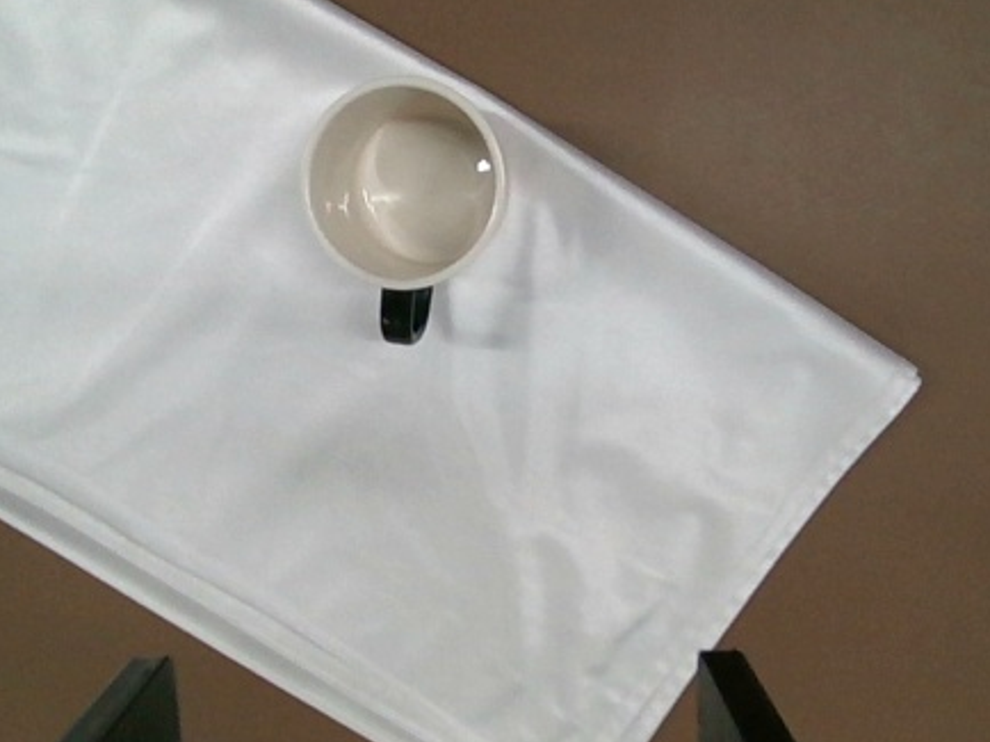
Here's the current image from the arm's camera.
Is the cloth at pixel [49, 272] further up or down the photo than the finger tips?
In the photo, the cloth at pixel [49, 272] appears further up.
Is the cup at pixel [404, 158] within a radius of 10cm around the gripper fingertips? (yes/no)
no
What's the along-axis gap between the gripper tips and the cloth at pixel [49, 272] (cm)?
Around 35.5cm to go.
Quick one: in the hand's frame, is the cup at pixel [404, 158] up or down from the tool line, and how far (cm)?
Move 12.2cm up.
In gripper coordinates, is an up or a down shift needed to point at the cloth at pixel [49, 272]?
Move up.
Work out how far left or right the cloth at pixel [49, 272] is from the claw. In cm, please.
Approximately 24.5cm to the left.
